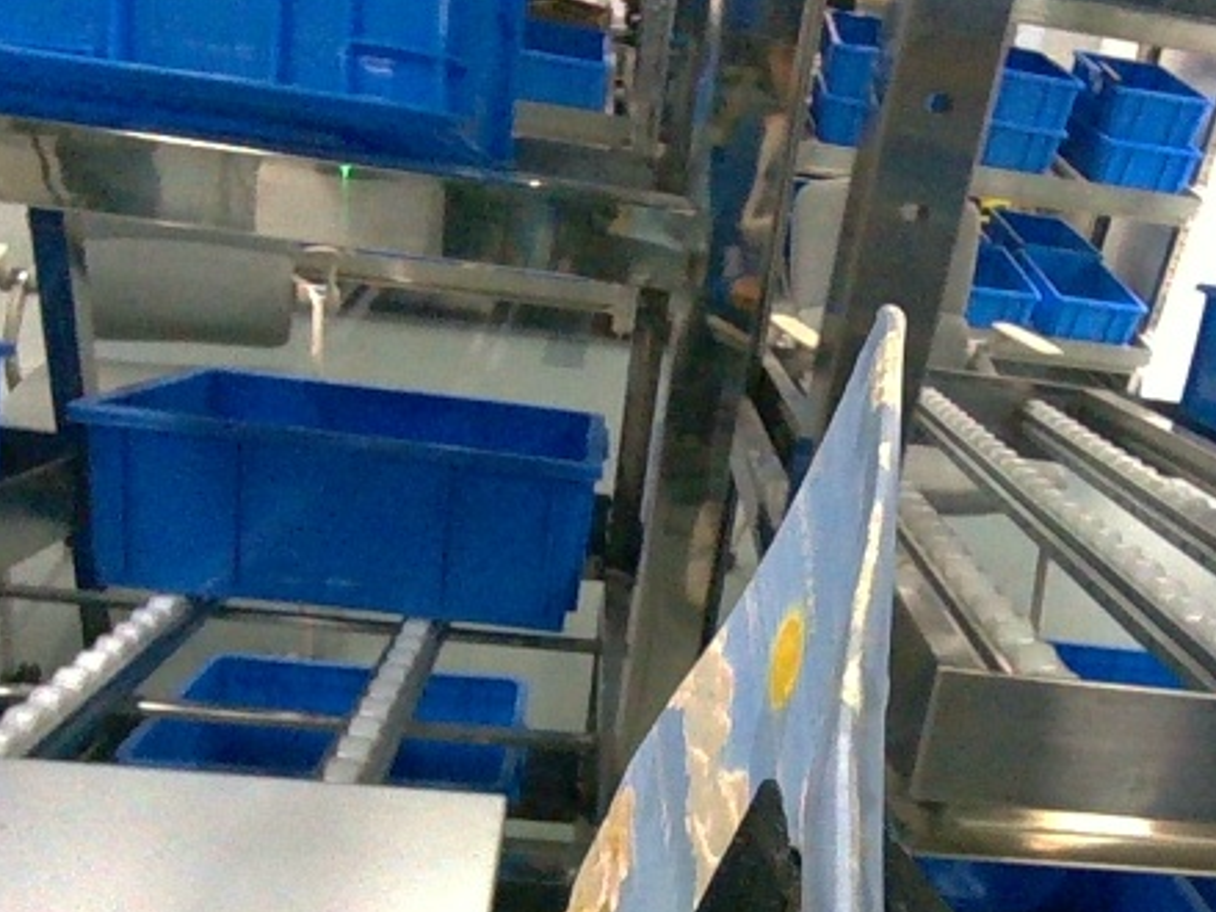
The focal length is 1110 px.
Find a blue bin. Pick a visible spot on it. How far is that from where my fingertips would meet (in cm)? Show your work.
Where the fingertips would meet: pixel (810, 808), depth ~ 10.1 cm
Blue bin: pixel (244, 485), depth ~ 98.4 cm
Ahead = object depth - fingertip depth = 98.4 - 10.1 = 88.3 cm
Right of the fingertips ~ -42.5 cm
Down from the fingertips ~ -8.8 cm
Distance = sqrt(ahead**2 + right**2 + down**2) = sqrt(88.3**2 + (-42.5)**2 + (-8.8)**2) = 98.4 cm
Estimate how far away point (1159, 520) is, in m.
1.02
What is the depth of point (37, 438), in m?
1.25
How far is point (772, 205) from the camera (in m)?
0.50
